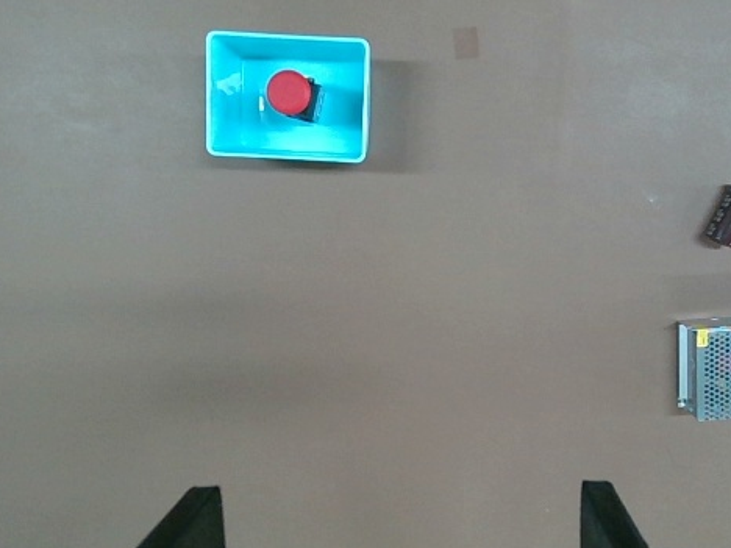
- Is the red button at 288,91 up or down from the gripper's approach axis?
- Go up.
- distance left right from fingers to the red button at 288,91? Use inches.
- Best guess: 4.9 inches to the left.
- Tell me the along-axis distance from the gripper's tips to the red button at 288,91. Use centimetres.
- 37.6 centimetres from the fingertips.
